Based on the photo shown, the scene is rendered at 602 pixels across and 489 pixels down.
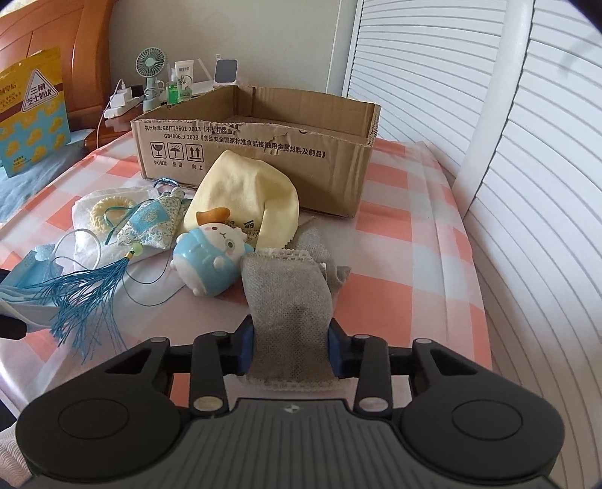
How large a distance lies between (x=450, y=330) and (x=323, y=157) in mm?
171

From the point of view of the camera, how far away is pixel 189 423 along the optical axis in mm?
48

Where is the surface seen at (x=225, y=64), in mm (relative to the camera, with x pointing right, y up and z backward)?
(-194, 563, -655)

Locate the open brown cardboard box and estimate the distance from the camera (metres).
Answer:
(260, 139), 0.227 metres

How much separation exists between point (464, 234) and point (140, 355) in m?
0.320

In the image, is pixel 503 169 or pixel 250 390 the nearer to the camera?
pixel 250 390

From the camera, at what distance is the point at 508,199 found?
26.9 centimetres

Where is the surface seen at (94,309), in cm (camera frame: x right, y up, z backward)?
(-14.2, -3.7, -16.3)

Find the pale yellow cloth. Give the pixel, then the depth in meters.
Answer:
[245, 192], 0.205 meters

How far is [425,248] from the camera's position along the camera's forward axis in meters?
0.243

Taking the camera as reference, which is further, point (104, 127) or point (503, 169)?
point (104, 127)

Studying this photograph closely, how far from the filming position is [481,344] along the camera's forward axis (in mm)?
171

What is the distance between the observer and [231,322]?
0.577 feet

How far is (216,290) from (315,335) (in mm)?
74

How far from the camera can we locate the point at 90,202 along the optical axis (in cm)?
22.3

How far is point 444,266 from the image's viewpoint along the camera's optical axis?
0.229 meters

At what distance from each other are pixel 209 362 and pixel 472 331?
194 mm

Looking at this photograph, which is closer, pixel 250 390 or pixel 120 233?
pixel 250 390

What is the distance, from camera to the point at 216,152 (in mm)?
246
